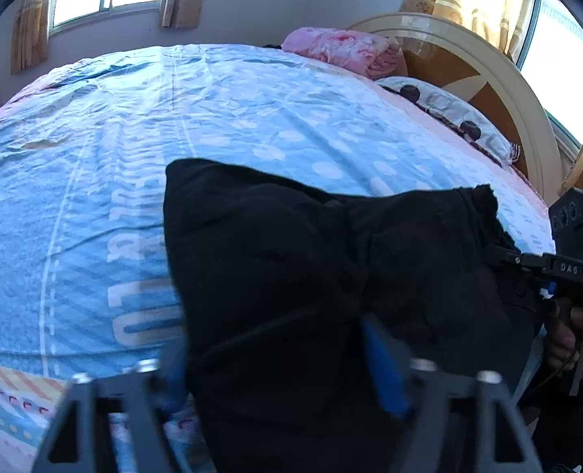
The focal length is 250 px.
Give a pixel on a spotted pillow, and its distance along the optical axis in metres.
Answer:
[451, 113], 0.674 metres

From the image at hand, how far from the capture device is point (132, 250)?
12.5 cm

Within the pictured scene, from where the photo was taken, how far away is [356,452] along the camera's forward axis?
0.067m

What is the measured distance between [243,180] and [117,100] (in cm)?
33.4

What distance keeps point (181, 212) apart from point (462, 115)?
3.134 feet

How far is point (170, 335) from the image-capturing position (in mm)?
101

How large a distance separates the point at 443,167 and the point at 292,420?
0.399 m

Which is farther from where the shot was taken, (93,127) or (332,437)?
(93,127)

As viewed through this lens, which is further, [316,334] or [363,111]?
[363,111]

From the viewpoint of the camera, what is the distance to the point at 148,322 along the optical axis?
0.102 metres

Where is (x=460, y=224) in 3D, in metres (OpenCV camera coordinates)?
(0.132, -0.011, 0.160)

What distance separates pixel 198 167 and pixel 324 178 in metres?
0.124

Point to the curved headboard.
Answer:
(507, 97)

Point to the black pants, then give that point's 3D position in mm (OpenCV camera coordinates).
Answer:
(293, 259), at (1, 9, 93)

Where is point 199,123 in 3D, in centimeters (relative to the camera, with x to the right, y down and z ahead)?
(-10.5, -13.3, 25.2)

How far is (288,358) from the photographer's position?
84 millimetres

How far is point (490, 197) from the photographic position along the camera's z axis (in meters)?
0.177

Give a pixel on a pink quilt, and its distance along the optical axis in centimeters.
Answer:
(341, 51), 91.9 centimeters

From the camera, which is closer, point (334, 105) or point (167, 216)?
point (167, 216)

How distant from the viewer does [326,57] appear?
959 mm

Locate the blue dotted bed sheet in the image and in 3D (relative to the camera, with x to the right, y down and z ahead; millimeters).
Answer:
(90, 158), at (-194, -81, 174)

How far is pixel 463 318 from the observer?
4.57 inches
